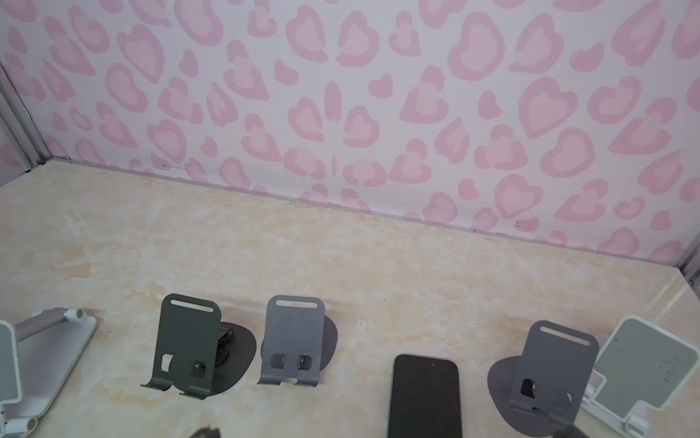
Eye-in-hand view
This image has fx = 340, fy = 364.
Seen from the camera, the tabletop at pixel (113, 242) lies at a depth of 52.3 centimeters.
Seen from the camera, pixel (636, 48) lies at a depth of 39.6 centimeters.
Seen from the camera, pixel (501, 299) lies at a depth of 43.1 centimeters.
